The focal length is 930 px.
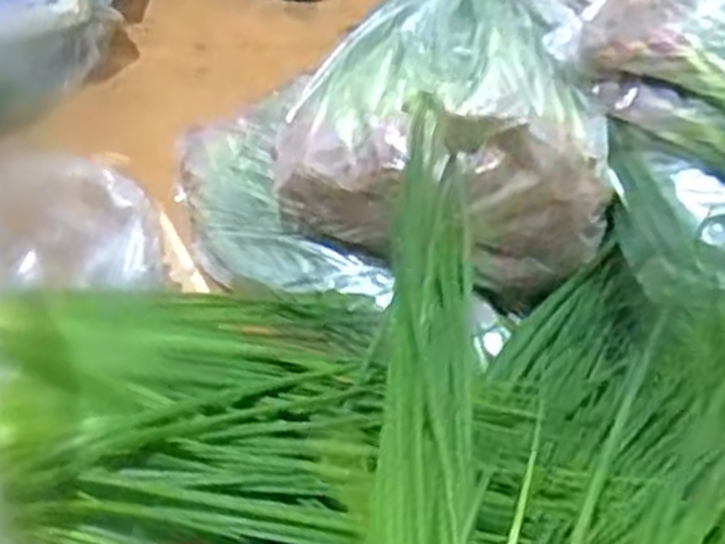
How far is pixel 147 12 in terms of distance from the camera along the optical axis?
1.430m

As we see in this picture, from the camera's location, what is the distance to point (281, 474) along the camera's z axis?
2.061ft

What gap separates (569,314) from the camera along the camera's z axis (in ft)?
3.249

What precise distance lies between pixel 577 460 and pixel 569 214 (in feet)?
0.750

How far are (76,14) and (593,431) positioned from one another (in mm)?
605

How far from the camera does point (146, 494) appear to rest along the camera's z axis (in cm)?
59.8

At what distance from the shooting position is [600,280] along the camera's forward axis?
99.4 cm

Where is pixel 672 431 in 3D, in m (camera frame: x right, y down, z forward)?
(0.259, 0.144, 0.926)

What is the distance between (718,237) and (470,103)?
0.232 metres

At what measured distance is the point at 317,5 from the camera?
1.550 metres

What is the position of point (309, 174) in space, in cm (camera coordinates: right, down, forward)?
(-5.8, -9.7, 95.8)

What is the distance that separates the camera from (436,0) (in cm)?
100.4

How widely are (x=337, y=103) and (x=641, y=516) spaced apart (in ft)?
1.537

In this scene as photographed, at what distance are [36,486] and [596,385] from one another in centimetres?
57.4

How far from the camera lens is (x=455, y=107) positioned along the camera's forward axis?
2.956ft

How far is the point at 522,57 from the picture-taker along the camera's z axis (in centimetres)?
92.3

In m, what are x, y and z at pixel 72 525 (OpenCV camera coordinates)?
(-0.188, 0.166, 0.578)
